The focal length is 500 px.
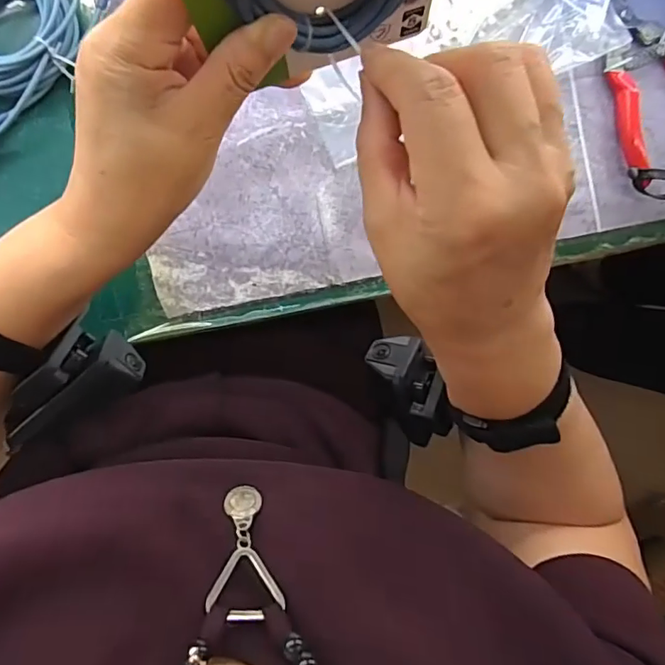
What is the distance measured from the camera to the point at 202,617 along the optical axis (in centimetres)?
20.7

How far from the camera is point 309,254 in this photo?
1.165ft

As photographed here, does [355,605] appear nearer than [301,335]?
Yes

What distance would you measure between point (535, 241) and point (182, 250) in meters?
0.242

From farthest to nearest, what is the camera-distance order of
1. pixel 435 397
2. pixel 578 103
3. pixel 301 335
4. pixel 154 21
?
pixel 301 335
pixel 578 103
pixel 435 397
pixel 154 21

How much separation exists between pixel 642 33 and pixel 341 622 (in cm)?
44.1

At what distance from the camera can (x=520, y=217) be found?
0.530ft

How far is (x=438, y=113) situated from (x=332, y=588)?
0.190 meters

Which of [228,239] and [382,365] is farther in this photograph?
[228,239]

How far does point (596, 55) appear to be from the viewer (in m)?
0.370

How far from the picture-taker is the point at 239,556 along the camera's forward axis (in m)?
0.229

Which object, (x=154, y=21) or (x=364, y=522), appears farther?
(x=364, y=522)

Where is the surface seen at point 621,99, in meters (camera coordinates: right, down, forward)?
(0.215, -0.177, 0.373)

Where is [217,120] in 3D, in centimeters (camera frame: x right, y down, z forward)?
(-4.5, -8.3, 18.6)

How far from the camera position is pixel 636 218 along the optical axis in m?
0.398

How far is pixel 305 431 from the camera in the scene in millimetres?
392

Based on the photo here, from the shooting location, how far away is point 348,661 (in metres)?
0.204

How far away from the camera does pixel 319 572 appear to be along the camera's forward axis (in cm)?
22.9

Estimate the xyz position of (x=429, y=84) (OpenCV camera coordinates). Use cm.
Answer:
(3.0, -7.9, 15.3)

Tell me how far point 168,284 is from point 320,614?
8.68 inches

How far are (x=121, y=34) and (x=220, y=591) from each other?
21.6 centimetres

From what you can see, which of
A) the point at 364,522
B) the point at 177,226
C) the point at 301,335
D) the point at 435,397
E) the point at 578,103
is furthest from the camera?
the point at 301,335

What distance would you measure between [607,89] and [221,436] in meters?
0.389
